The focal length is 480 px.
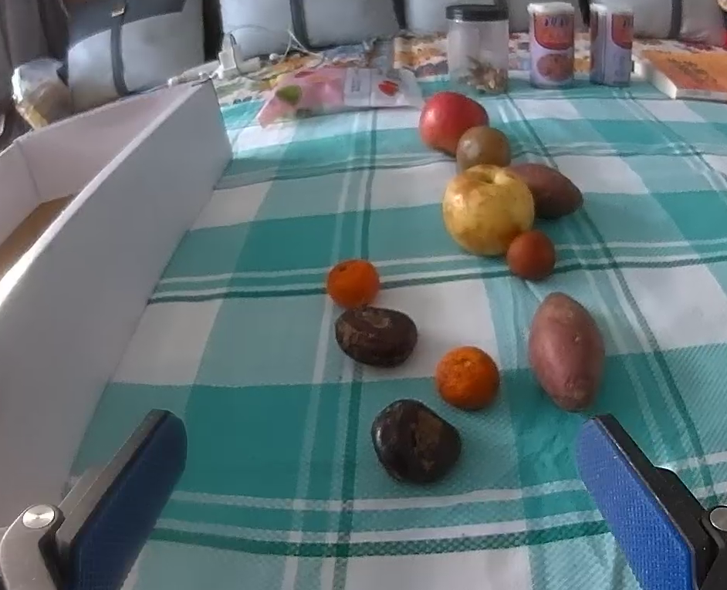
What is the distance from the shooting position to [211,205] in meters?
0.444

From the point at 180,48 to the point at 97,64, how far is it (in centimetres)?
31.1

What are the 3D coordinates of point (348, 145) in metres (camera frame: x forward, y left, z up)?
(0.501, 0.017, 0.163)

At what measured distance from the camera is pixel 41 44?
139.7 cm

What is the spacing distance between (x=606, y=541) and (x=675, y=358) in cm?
11.9

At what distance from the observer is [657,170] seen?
0.382m

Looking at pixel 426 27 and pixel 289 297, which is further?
pixel 426 27

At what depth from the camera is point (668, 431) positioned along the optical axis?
19.5cm

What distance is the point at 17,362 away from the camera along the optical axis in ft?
0.655

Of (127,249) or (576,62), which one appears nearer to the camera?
(127,249)

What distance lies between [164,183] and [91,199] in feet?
0.342

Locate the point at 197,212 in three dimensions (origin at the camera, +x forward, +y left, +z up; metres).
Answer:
(0.434, 0.160, 0.078)

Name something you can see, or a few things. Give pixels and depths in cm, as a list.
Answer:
- box [92, 264]: 27.2 cm
- sweet potato [566, 350]: 21.0 cm

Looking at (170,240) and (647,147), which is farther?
(647,147)

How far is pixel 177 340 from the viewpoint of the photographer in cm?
30.5

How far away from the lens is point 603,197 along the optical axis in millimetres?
358

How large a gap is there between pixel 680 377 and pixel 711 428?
0.037m

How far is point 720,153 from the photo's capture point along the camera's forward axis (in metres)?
0.396
